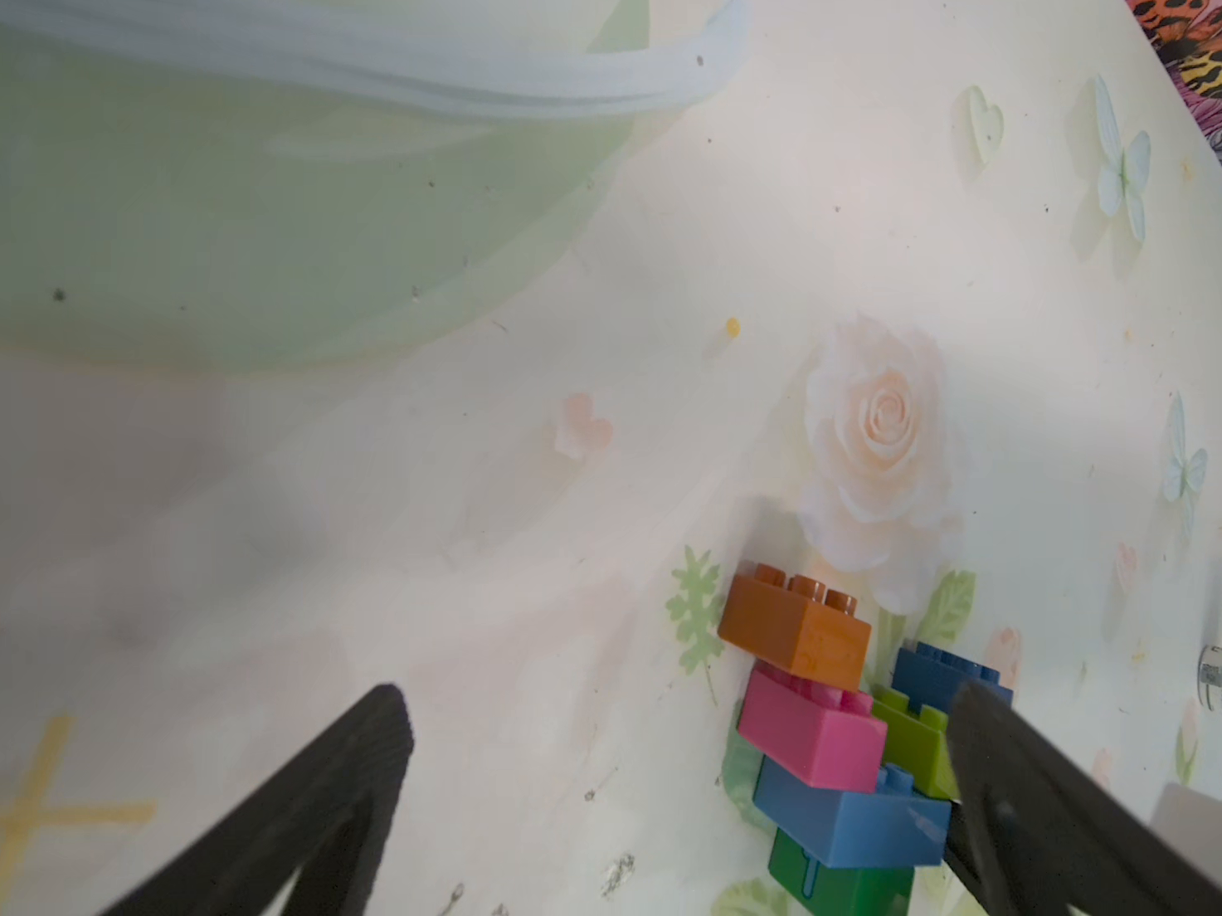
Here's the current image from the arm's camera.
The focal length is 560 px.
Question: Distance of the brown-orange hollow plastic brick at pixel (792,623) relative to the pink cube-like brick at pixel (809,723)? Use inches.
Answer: They're about 1.2 inches apart.

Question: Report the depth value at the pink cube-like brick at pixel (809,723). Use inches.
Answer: It's roughly 6.5 inches from the lens.

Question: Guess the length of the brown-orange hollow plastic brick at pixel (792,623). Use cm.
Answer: It's 4.3 centimetres long.

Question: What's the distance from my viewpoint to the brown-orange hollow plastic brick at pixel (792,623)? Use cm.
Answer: Maybe 15.8 centimetres.

